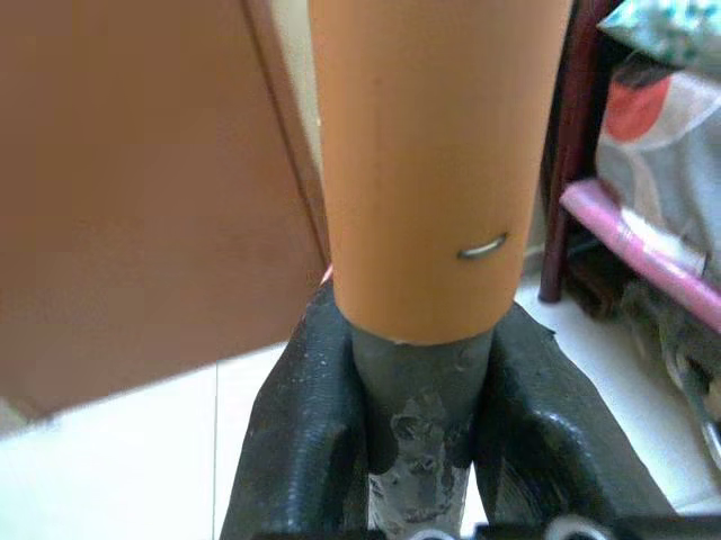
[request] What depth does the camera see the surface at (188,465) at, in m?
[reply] 0.896 meters
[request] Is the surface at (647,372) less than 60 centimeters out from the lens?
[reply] No
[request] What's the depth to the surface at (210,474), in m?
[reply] 0.877 meters
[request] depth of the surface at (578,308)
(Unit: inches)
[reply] 41.5 inches
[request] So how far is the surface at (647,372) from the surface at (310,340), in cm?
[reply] 102.9 centimeters
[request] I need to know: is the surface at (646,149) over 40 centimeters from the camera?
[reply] Yes
